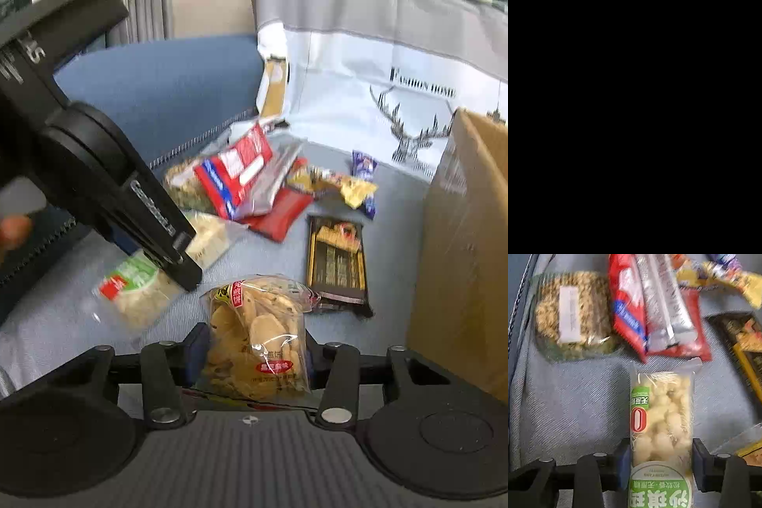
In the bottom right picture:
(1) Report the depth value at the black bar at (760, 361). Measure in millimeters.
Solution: It's 203 mm away.
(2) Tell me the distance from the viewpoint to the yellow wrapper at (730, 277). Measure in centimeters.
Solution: Close to 20.5 cm.
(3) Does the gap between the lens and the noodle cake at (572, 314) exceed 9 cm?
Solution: Yes
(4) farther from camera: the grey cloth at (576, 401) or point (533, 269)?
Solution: That's point (533, 269).
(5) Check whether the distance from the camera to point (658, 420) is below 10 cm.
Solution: No
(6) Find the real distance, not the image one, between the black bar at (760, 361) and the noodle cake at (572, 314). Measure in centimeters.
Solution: The distance is about 16.4 cm.
